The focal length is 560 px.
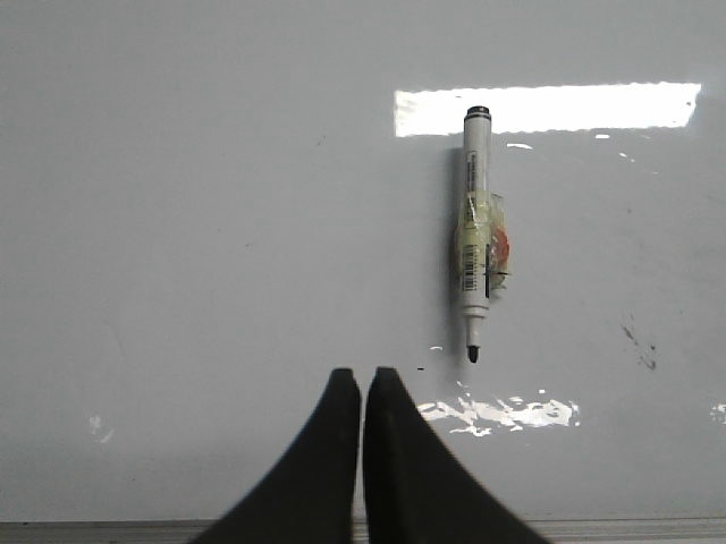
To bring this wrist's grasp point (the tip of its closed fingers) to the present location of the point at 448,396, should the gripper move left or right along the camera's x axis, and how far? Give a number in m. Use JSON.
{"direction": "right", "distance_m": 0.042}

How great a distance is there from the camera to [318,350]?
281 millimetres

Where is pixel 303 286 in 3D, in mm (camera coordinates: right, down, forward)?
(-32, 19, 292)

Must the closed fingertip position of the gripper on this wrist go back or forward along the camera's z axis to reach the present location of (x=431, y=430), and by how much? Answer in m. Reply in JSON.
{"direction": "back", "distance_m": 0.027}

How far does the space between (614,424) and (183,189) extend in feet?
0.831

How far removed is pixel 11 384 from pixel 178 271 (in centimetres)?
9.2

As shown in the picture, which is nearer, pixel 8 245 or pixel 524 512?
pixel 524 512

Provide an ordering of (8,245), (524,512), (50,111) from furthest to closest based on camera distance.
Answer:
(50,111) → (8,245) → (524,512)

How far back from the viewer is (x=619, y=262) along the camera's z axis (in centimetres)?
30.3

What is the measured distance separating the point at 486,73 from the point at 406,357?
0.179 meters

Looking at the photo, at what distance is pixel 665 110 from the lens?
335mm

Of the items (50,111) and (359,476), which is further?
(50,111)

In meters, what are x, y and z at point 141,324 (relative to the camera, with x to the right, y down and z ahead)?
(-0.111, 0.038, 0.282)

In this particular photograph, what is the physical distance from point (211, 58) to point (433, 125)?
139 mm

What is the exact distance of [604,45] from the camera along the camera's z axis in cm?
34.9

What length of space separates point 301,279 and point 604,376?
6.35 inches

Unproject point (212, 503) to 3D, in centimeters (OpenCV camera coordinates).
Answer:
(-6.9, 11.7, 25.9)

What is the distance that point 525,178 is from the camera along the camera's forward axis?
318 mm

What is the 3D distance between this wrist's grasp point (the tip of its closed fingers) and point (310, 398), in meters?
0.165

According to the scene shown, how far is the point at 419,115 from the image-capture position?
329 mm

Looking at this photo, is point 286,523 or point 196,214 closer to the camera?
point 286,523

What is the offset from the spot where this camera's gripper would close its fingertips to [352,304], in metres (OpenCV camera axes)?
(-0.006, -0.004, 0.174)

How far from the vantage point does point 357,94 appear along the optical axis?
333 millimetres

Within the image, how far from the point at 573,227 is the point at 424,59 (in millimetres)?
134

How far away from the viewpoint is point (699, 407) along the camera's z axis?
0.281 meters

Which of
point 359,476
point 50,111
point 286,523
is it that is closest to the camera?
point 286,523

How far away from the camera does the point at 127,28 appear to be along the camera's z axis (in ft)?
1.123
